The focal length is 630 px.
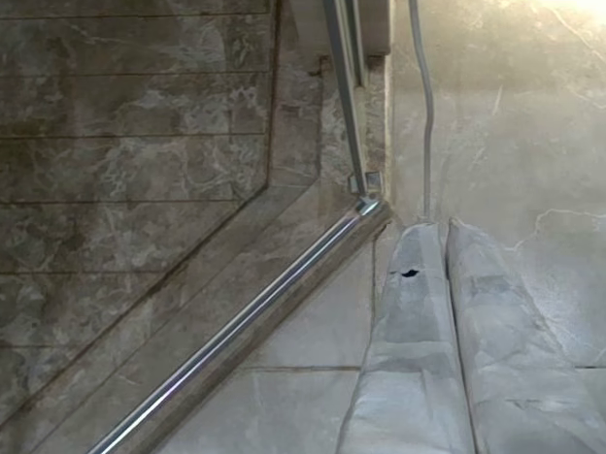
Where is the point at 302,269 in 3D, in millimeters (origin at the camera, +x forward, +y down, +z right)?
(659, 46, 0)

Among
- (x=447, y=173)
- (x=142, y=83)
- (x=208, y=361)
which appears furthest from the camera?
(x=142, y=83)

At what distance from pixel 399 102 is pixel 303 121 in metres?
0.115

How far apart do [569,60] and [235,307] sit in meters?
0.486

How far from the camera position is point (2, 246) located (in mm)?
729

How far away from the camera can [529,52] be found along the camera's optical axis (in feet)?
2.442

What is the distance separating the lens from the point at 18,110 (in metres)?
0.791

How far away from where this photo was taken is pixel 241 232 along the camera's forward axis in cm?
70.5

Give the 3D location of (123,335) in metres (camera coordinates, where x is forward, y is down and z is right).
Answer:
(0.679, 0.115, -0.186)

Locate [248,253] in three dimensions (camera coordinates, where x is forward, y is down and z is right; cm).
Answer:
(68.2, 3.1, -5.7)

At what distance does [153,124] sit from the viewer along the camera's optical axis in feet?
2.507

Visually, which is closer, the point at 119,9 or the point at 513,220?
the point at 513,220

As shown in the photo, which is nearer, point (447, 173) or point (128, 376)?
point (128, 376)

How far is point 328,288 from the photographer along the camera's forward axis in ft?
2.249

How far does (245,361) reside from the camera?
0.669m

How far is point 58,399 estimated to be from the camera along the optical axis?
2.184 ft

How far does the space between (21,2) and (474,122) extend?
576 millimetres

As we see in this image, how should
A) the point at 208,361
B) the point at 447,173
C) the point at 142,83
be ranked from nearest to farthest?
the point at 208,361
the point at 447,173
the point at 142,83

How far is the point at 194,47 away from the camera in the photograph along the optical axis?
2.604 ft

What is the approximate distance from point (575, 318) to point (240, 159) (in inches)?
16.21

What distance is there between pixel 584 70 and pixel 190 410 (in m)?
0.592

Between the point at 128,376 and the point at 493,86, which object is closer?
the point at 128,376

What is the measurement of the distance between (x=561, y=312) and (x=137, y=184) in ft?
1.605
